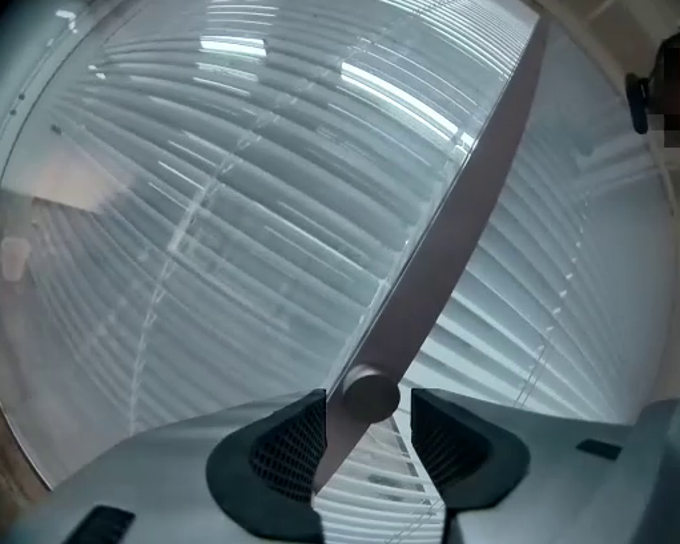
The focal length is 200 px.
Question: please estimate depth for the spot at pixel <447, 216>
Answer: around 3.9 inches

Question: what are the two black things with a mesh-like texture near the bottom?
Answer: they look like the gripper's fingertips.

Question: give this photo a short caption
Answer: gripper facing white slatted blinds

Question: Range to the point @ <450, 220>?
Answer: around 3.9 inches

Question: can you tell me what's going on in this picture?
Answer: a wide-angle view shows a gripper in front of pale horizontal window blinds, with a long grey bar running diagonally across the view and bright light reflections near the top.

Question: does the spot at pixel <487, 201> sit further than 2.1 inches away from the lens
Answer: yes

